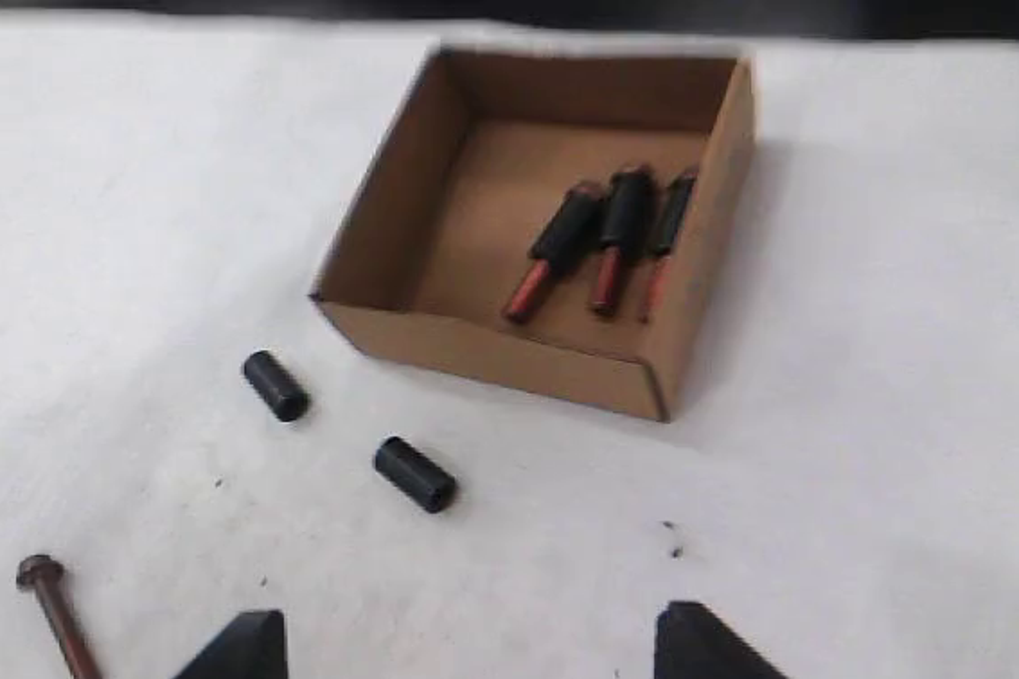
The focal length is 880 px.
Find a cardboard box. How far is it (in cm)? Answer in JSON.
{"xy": [491, 342], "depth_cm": 34.4}
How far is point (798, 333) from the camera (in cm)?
34.5
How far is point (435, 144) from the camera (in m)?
0.428
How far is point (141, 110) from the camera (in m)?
0.522
